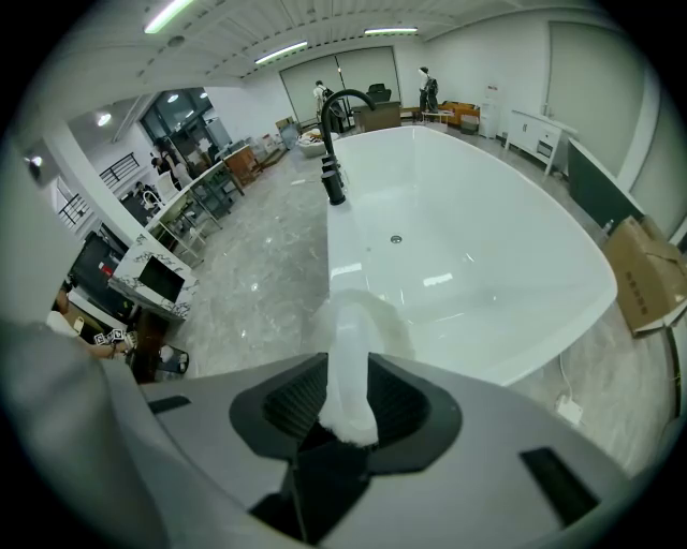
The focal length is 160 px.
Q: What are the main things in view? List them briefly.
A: Bathtub, black faucet, gripper, cardboard box, white cabinet, ceiling lights, people
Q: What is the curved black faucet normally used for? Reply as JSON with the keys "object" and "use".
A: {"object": "faucet", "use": "running water into a tub or basin"}
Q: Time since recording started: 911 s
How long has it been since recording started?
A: 911 s
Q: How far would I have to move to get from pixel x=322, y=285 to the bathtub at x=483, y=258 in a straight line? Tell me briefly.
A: The distance is about 87.7cm.
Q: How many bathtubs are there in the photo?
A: One
